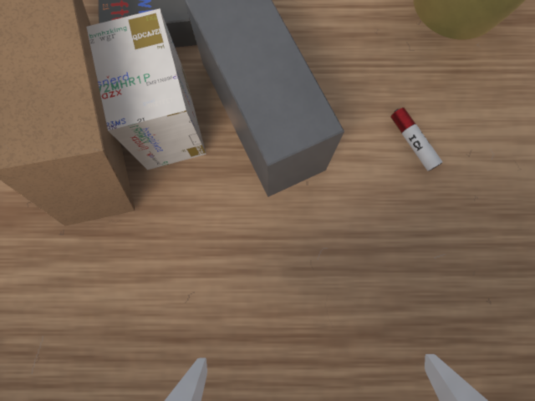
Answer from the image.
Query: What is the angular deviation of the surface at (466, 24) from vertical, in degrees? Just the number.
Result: 7
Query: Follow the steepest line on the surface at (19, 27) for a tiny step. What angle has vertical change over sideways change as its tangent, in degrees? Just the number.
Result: 12
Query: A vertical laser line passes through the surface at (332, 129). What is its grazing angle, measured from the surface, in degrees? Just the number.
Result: 89
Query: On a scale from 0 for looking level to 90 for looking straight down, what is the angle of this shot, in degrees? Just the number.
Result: 77
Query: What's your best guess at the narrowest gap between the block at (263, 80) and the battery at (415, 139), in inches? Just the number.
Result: 2.2
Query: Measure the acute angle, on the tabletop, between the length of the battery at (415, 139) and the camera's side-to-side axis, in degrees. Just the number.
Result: 60
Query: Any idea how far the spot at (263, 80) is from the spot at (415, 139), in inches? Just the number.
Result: 4.4
